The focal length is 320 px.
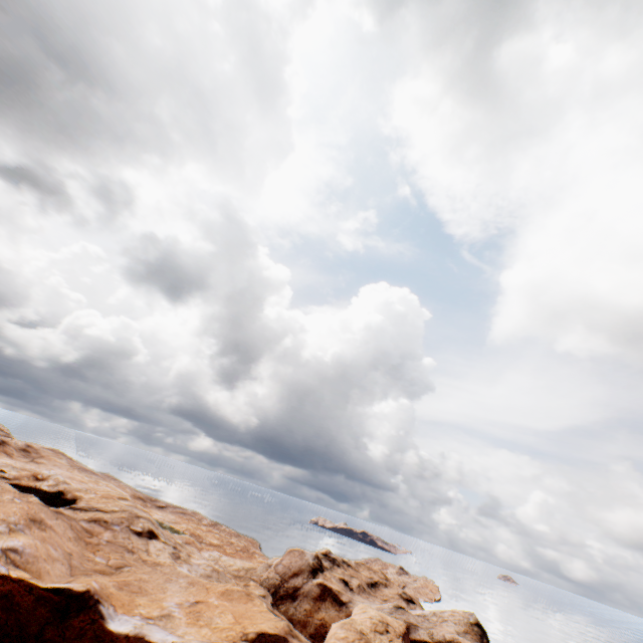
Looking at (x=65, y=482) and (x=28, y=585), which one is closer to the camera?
(x=28, y=585)

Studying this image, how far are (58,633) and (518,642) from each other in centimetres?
10106

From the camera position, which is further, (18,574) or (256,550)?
(256,550)

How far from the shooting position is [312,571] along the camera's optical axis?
37.8 metres

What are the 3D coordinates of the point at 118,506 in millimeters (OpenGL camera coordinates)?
(-20626, -18792, -32594)

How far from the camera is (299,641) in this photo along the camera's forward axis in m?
22.5

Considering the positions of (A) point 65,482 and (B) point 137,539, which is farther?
(A) point 65,482

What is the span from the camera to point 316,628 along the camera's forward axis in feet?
106

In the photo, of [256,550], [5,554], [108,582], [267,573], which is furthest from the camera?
[256,550]

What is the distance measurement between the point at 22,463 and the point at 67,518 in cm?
2088

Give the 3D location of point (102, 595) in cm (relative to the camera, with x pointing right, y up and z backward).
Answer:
(-1268, -1589, -1866)

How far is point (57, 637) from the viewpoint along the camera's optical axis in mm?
17594

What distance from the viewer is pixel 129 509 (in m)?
32.5

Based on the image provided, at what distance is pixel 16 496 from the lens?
23422 mm

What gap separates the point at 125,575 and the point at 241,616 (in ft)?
31.4

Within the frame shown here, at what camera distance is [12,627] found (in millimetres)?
17469

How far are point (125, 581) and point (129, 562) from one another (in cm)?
390

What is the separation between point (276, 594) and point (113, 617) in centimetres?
2454

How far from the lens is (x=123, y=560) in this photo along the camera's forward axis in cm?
2642

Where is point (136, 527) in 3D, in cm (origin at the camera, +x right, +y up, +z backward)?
(-1777, -1980, -3083)

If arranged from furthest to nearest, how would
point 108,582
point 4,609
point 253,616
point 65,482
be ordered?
point 65,482
point 253,616
point 108,582
point 4,609

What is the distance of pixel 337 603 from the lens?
3359 cm

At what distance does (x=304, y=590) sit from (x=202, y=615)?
18409 mm
